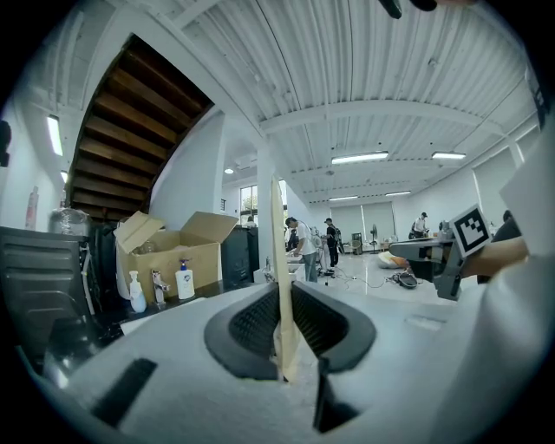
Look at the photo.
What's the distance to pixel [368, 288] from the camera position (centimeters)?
211.7
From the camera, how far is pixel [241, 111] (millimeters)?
1263
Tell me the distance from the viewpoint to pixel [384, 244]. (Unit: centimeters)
463.8
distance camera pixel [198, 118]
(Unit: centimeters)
121.6
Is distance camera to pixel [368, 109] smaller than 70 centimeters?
No
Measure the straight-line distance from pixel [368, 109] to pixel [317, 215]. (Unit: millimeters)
4266
